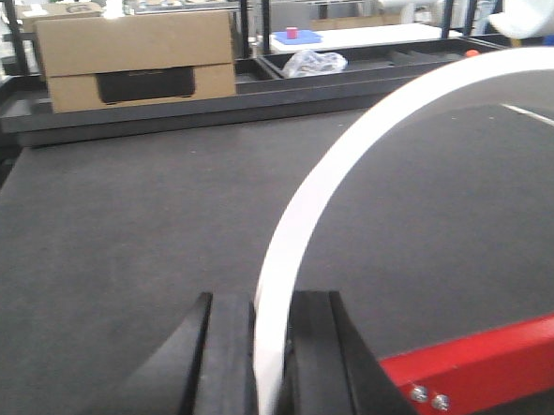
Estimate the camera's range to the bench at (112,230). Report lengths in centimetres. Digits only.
79.3

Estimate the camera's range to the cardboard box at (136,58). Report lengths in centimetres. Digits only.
111.3

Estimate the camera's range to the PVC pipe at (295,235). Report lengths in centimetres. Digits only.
15.4

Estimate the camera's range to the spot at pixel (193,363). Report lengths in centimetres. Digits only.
9.4

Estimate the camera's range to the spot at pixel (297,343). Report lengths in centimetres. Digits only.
10.2

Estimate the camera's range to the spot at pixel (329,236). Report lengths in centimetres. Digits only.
75.0

